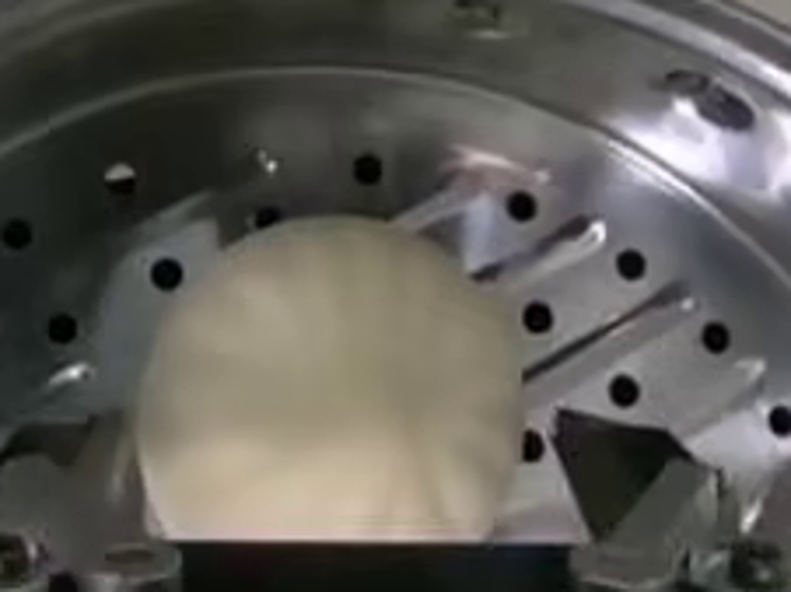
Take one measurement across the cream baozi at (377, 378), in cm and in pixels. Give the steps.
Real size ~ 7.6 cm
Edge pixels: (141, 378), (519, 378)
Apparent size = 519 - 141 = 378 px
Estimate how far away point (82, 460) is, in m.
0.190
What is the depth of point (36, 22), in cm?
18.0
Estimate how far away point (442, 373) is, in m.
0.211
